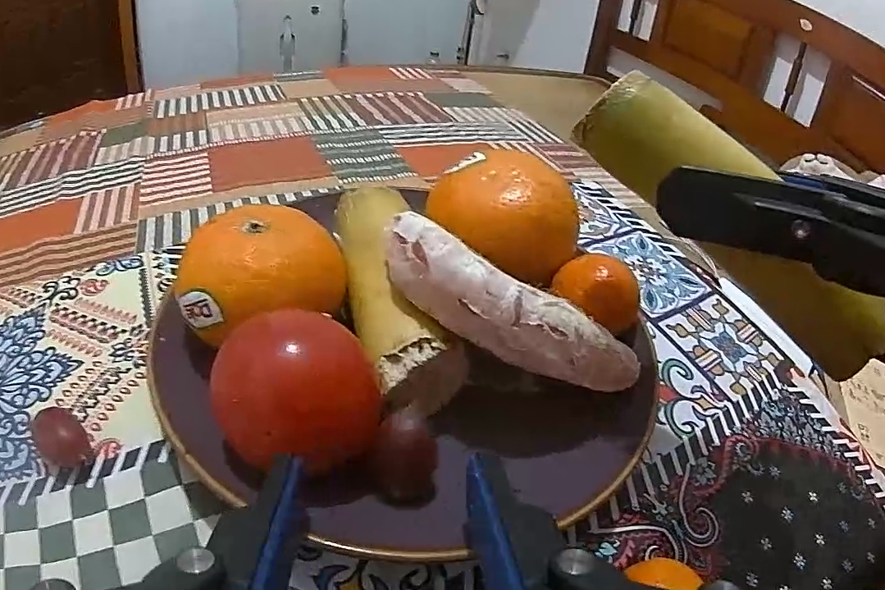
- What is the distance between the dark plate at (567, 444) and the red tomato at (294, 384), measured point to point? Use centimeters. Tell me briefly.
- roughly 9.4 centimeters
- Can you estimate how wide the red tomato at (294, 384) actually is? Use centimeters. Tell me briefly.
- Maybe 4.5 centimeters.
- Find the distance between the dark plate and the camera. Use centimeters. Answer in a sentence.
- The depth is 16.1 centimeters.
